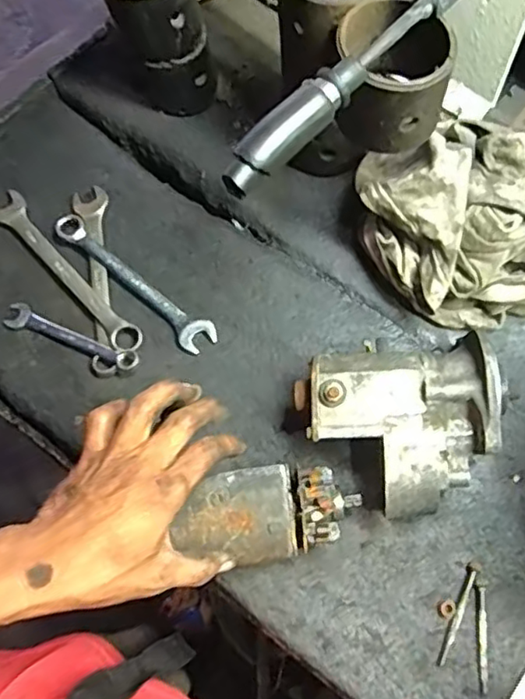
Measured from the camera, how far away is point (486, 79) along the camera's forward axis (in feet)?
2.63

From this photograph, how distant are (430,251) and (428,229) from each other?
2.2cm

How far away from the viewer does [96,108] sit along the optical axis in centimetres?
71.9

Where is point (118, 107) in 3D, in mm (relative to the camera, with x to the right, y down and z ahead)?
(-152, -274, 714)

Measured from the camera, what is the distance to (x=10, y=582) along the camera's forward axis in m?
0.40

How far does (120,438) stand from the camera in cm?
43.9

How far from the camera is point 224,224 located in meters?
0.67

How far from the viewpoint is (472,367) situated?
497 mm

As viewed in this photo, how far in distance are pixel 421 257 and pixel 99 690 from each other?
0.41 meters

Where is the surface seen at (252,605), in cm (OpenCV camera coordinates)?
(-0.2, 21.4, 54.4)

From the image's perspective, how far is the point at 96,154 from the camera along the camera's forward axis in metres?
0.70

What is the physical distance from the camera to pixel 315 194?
66.2 cm

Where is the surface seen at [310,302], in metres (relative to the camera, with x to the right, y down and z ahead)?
(0.054, -0.050, 0.625)

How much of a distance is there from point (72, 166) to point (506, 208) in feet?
1.52

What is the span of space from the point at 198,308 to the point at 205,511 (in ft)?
0.72

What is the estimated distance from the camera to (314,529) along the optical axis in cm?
50.7

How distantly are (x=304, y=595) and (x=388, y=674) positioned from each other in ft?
0.30

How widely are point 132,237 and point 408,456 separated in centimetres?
36.8
